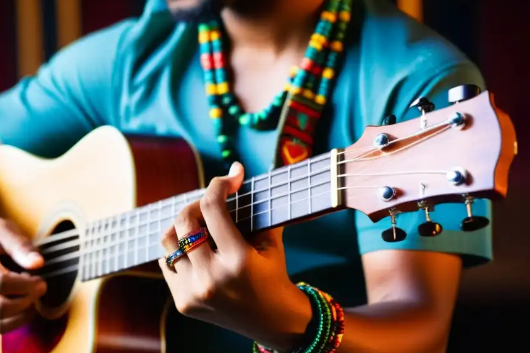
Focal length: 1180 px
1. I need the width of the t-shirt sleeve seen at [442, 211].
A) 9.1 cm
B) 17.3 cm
B) 17.3 cm
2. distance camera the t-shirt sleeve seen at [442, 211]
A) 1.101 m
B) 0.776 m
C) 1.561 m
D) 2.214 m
A) 1.101 m
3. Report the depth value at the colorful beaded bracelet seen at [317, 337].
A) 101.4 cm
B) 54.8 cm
A) 101.4 cm
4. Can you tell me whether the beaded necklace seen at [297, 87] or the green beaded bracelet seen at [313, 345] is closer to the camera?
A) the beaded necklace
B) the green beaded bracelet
B) the green beaded bracelet
